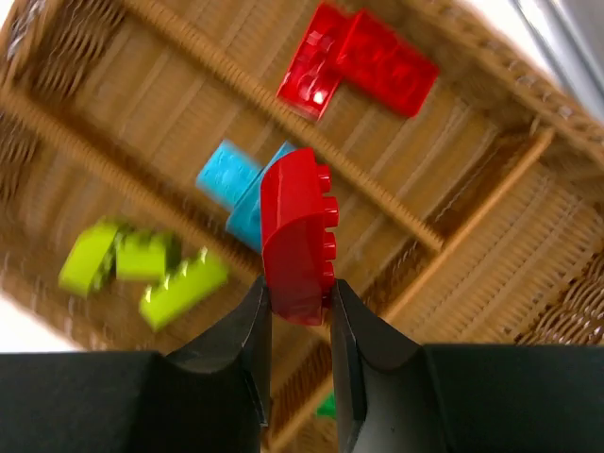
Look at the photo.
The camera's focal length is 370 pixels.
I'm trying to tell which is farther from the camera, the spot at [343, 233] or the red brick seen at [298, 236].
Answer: spot at [343, 233]
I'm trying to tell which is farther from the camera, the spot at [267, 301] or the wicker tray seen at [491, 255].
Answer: wicker tray seen at [491, 255]
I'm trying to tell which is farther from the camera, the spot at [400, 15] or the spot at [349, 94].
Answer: spot at [349, 94]
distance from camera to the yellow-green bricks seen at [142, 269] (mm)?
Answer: 239
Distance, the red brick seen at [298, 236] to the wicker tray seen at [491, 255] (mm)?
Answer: 207
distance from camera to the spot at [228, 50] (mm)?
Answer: 250
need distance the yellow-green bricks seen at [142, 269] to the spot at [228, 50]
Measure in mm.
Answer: 157
